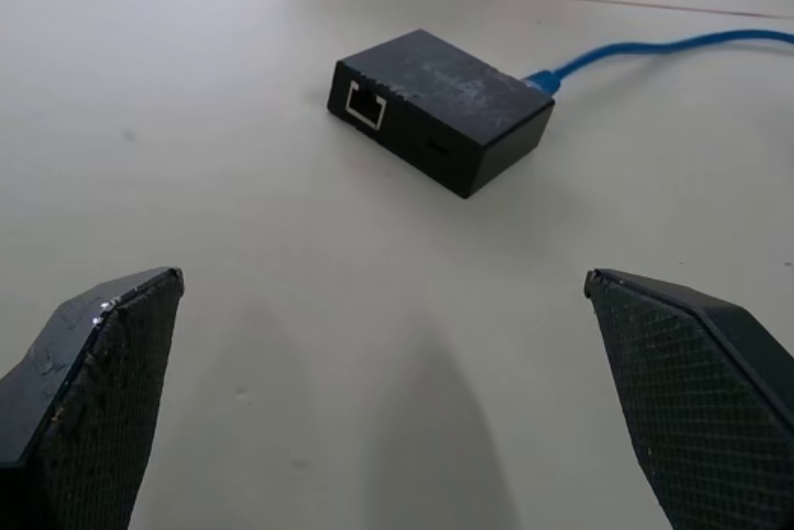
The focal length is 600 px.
Can you tell how far the box is from the camera? Measure in inches. Round it.
Approximately 7 in
Is the breadth of the box smaller than 5.2 in? Yes or no?
Yes
